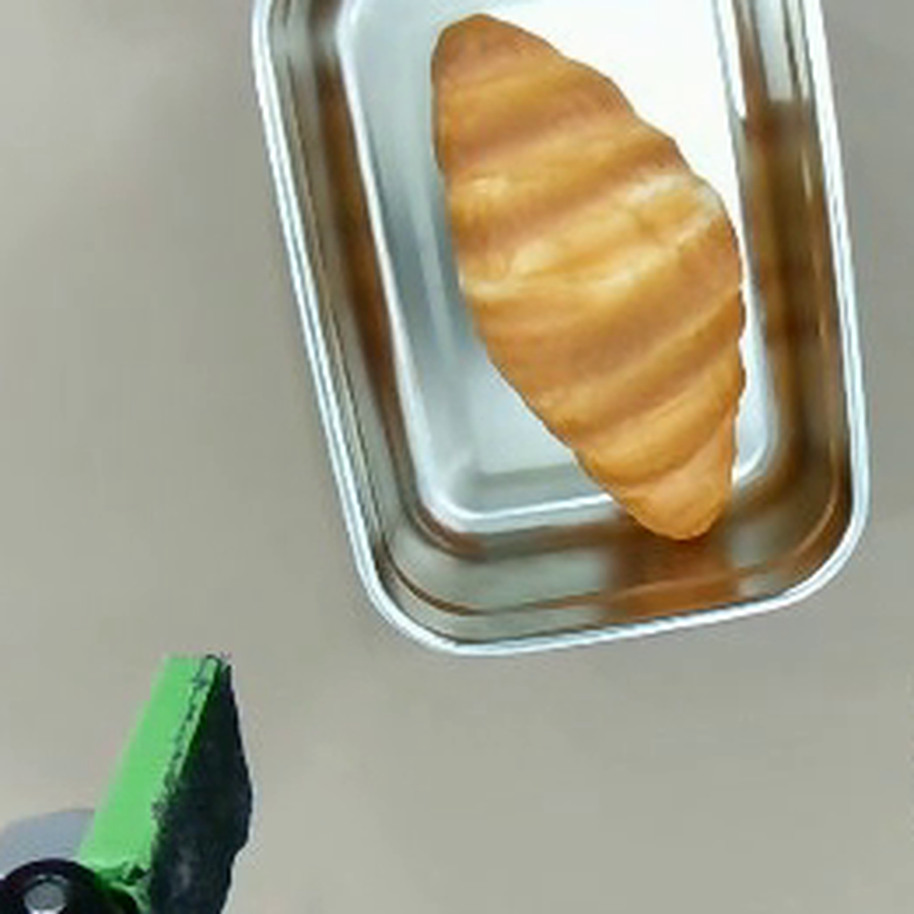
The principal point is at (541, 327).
### Please state where the bread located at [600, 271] is relative to the camera as three numbers (x, y, z) in m, using axes x forward, y left, z up.
(0.296, -0.014, 0.013)

